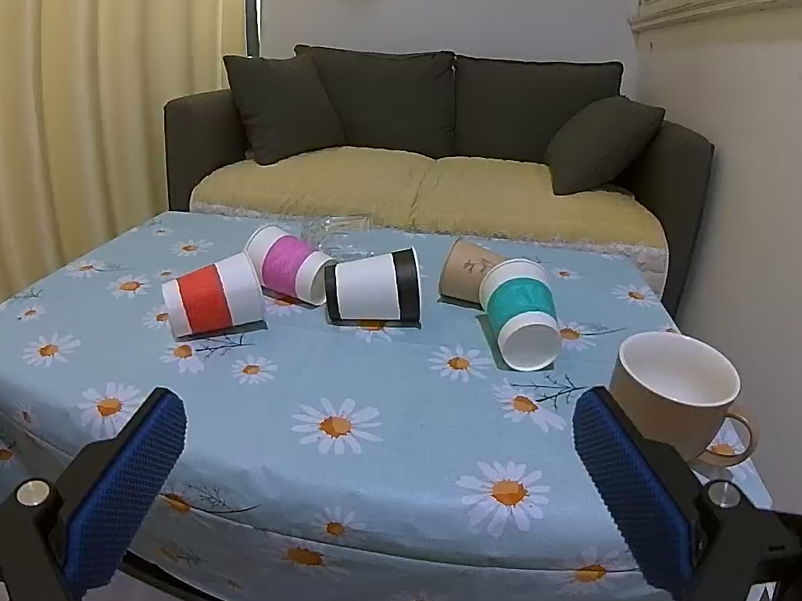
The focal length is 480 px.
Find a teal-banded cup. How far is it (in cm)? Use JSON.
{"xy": [517, 298], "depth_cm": 41.1}
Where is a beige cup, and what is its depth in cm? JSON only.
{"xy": [465, 266], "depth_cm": 49.9}
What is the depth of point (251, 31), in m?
1.86
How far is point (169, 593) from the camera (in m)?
0.53
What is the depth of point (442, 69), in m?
1.43
